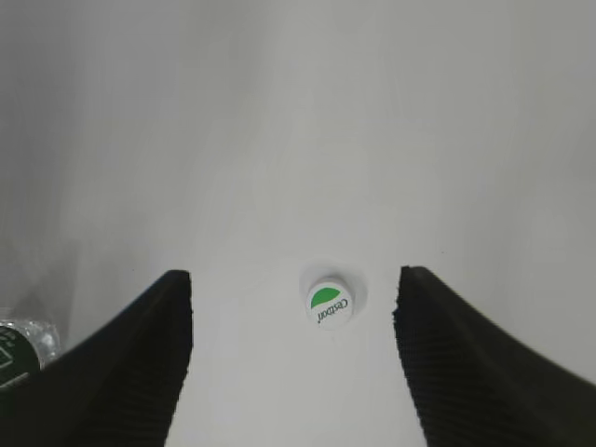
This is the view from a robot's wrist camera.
Input: depth from camera for the white cap
A. 63 centimeters B. 29 centimeters
Output: B. 29 centimeters
Input: If the gripper moves 6.2 centimeters in the direction it points, is it still short of the bottle near x=30, y=344, or not?
A. No B. Yes
Output: B. Yes
Input: In the eye-in-hand camera, how far vertically is the bottle near x=30, y=344 from the gripper's approach line?
A. 13 centimeters down B. 13 centimeters up
Output: A. 13 centimeters down
Input: Gripper needs to go left or right to reach the white cap?
A. right B. left
Output: A. right
